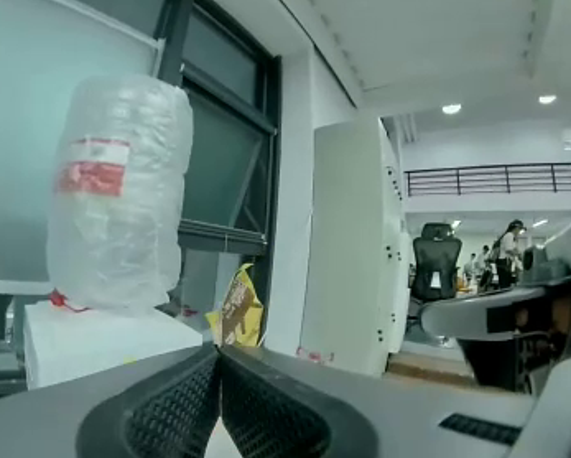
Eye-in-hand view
Question: Do you think pixel x=400, y=35 or pixel x=157, y=267 is closer to the camera?
Answer: Pixel x=157, y=267.

Question: Of the two, pixel x=260, y=9 and pixel x=56, y=173, which one is farther back?
Answer: It would be pixel x=260, y=9.

Question: How long would a straight line from pixel x=269, y=190 to pixel x=219, y=14 be in m? Round it.
Answer: Looks like 1.4 metres.

Question: Which one is less deep in the scene, pixel x=329, y=121 or pixel x=219, y=14?
Answer: The closer one is pixel x=219, y=14.

Question: From this vantage point, how far off is pixel x=269, y=190 in m? Round it.
Answer: Pixel x=269, y=190 sits about 1.8 metres away.

